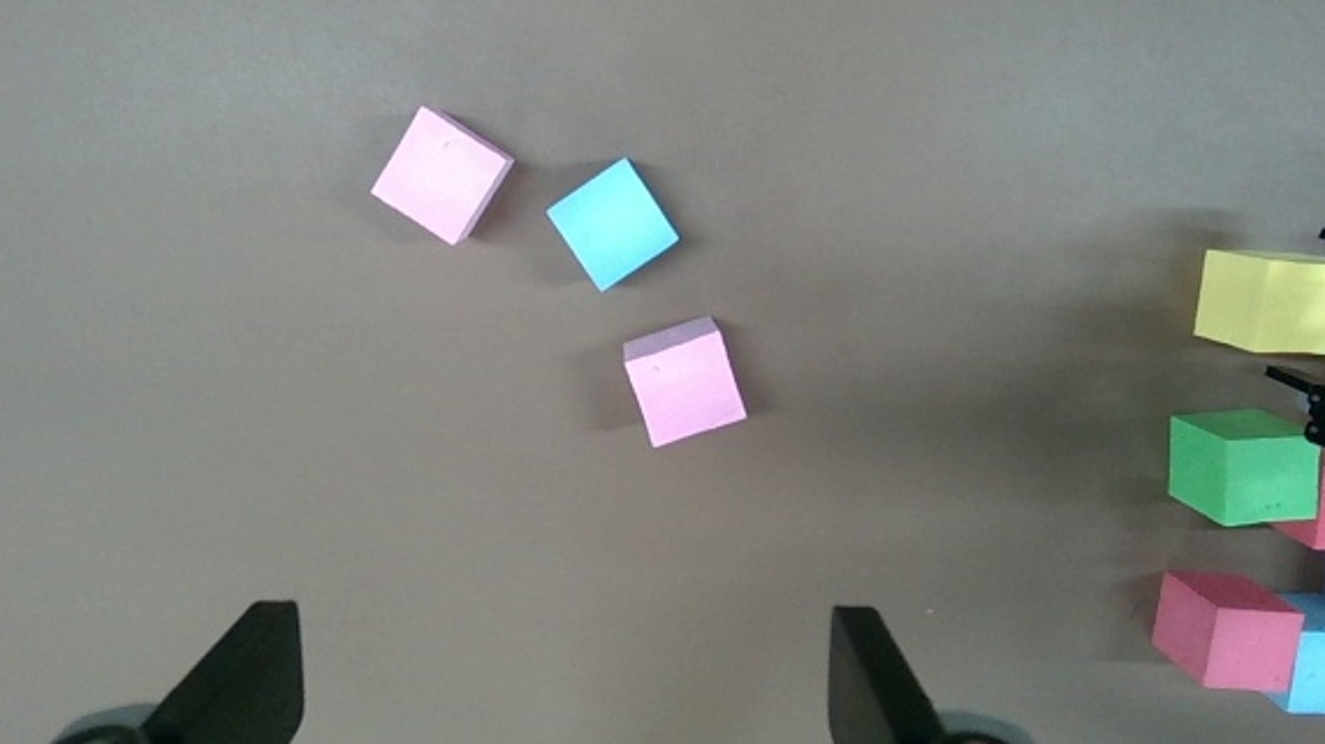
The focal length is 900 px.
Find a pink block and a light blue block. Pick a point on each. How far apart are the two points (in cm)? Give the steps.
Pink block: pixel (1228, 631), depth ≈ 60.6 cm
Light blue block: pixel (1321, 689), depth ≈ 61.5 cm
Offset in the image plane ≈ 8.1 cm
Depth offset = 61.5 - 60.6 = 0.9 cm
Distance = √(offset in the image plane² + depth offset²) = √(8.1² + 0.9²) = 8.1 cm
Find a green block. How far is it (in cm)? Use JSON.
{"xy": [1245, 464], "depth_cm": 58.0}
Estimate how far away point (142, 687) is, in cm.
66.8
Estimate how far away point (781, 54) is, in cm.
59.2
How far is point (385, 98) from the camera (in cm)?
59.5
